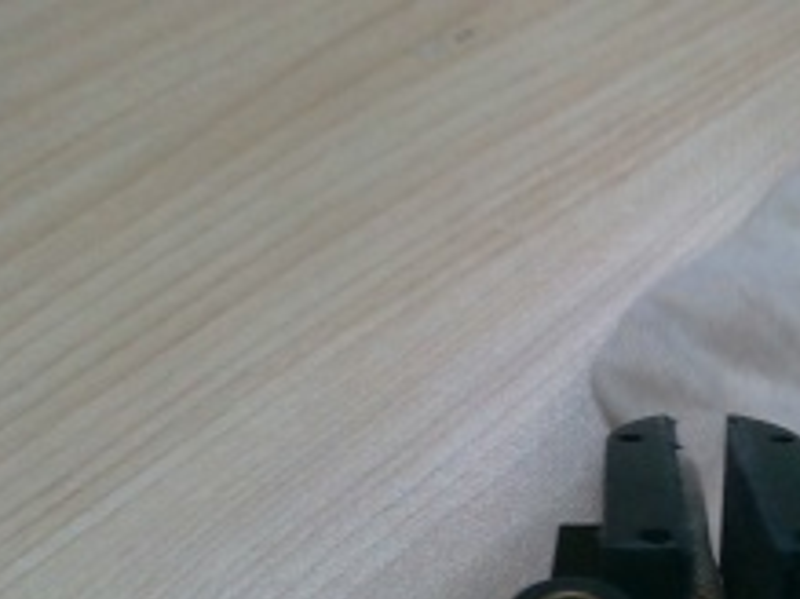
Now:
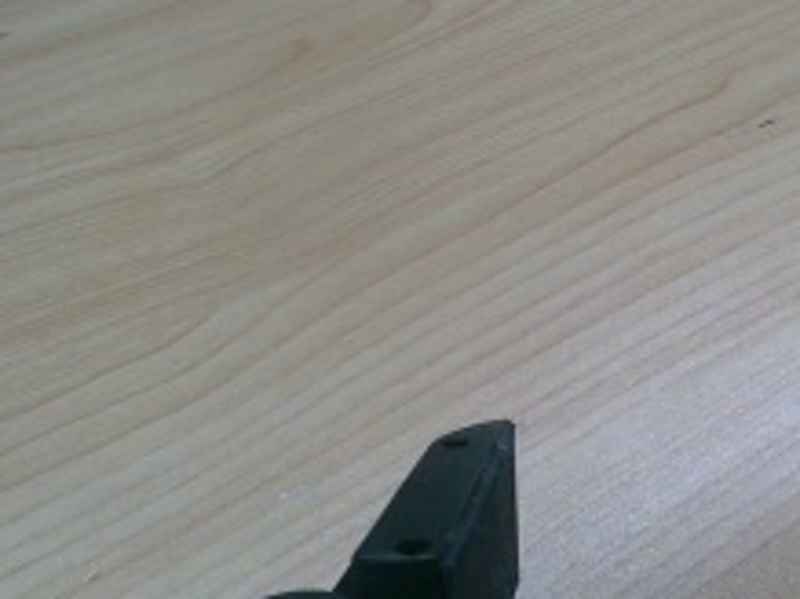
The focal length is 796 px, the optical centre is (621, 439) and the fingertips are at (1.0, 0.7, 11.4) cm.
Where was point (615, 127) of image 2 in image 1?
[291, 54]
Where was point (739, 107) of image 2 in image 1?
[434, 17]
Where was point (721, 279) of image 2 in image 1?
[399, 228]
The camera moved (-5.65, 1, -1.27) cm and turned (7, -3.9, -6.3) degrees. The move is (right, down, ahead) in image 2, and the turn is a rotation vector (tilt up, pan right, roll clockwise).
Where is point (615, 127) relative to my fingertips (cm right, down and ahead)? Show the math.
Match in image 1: (291, 54)
Lens distortion: small
Without the rotation = (291, 54) rotated by (-7, 3.9, 6.3) degrees = (403, 147)
Parallax in x = 403 - 615 = -212 px
Pixels from centre = 403 - 621 = -218 px
Depth = (focal length * move right - pixels from centre * move ahead) / parallax = (796 * (-5.65) - (-218) * (-1.27)) / (-212) = (-4497.4 - 276.86) / (-212) = -4774.26 / (-212) = 22.5 cm
Right of the camera = (x - centre x) * depth / focal length = (615 - 621) * 22.5 / 796 = -0.2 cm
Down from the camera = (y - centre y) * depth / focal length = (127 - 439) * 22.5 / 796 = -8.8 cm
From the fingertips = (right, down, depth) - fingertips = (-0.2, -8.8, 22.5) - (1.0, 0.7, 11.4) = (-1.2, -9.5, 11.1) cm
Between the fingers? no
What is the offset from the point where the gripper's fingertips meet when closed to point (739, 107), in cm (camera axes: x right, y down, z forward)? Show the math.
Match in image 1: (434, 17)
Lens distortion: small
Without the rotation = (434, 17) rotated by (-7, 3.9, 6.3) degrees = (538, 125)
Parallax in x = 538 - 739 = -201 px
Pixels from centre = 538 - 621 = -83 px
Depth = (focal length * move right - pixels from centre * move ahead) / parallax = (796 * (-5.65) - (-83) * (-1.27)) / (-201) = (-4497.4 - 105.41) / (-201) = -4602.81 / (-201) = 22.9 cm
Right of the camera = (x - centre x) * depth / focal length = (739 - 621) * 22.9 / 796 = 3.4 cm
Down from the camera = (y - centre y) * depth / focal length = (107 - 439) * 22.9 / 796 = -9.6 cm
From the fingertips = (right, down, depth) - fingertips = (3.4, -9.6, 22.9) - (1.0, 0.7, 11.4) = (2.4, -10.3, 11.5) cm
Between the fingers? no
